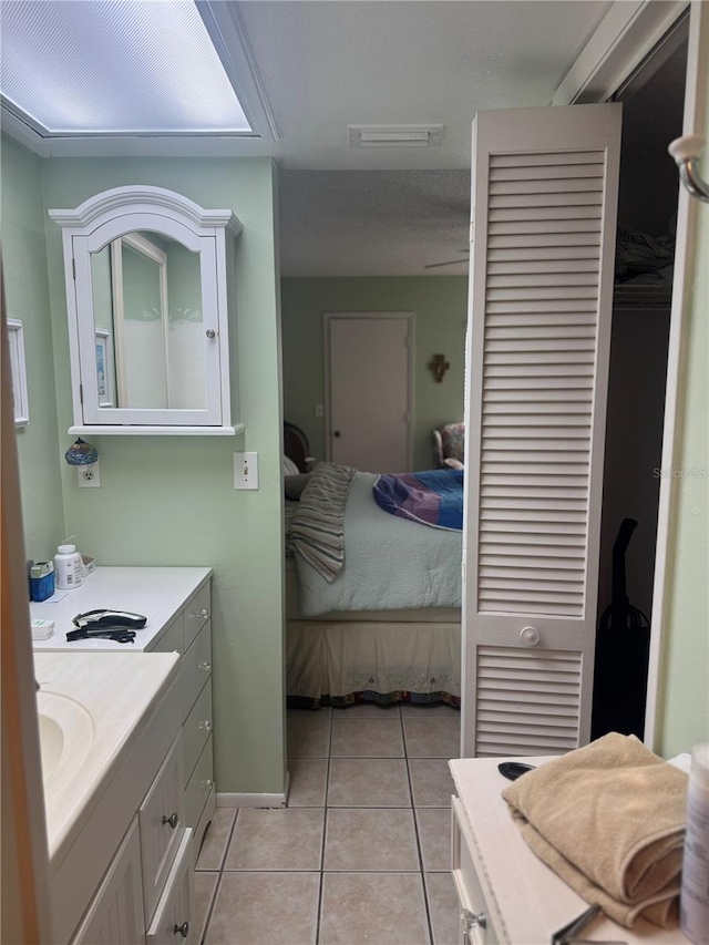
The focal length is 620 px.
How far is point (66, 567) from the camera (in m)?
1.883
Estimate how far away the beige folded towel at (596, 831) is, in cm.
79.1
